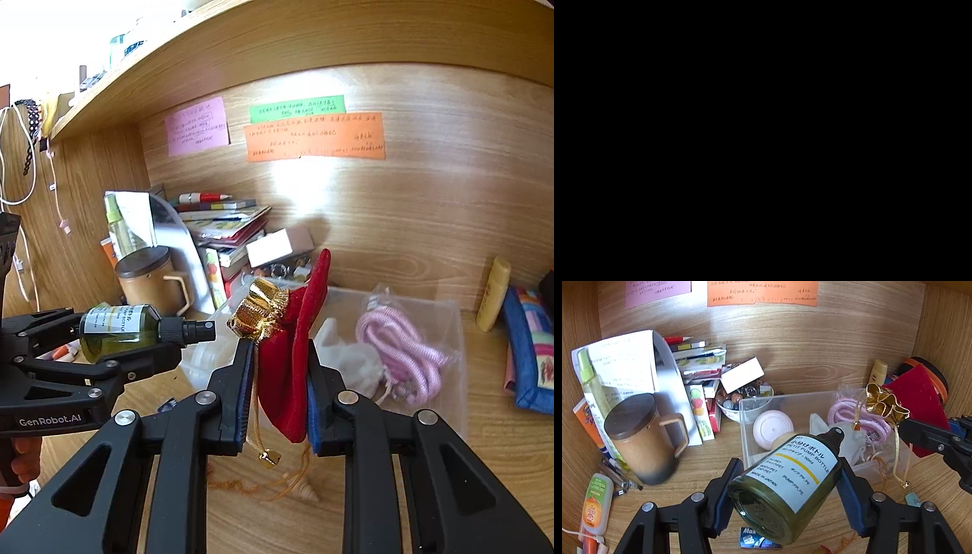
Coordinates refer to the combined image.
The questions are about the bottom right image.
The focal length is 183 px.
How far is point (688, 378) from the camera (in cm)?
22.9
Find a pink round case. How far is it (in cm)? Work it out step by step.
Pixel: (773, 428)
Edges: (754, 440), (786, 414)
Apparent size = sqrt((786 - 754)^2 + (440 - 414)^2) = 41 px
Actual size: about 6.0 cm
Distance from the camera = focal length * actual size / apparent size = 183 * 6.0 / 41 = 26.8 cm
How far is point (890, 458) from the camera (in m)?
0.20
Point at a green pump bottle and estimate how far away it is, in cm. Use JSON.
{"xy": [786, 487], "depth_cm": 7.0}
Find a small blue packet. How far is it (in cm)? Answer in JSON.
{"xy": [756, 540], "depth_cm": 17.2}
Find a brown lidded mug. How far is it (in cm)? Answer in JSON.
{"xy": [643, 439], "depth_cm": 17.1}
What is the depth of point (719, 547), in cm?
16.3
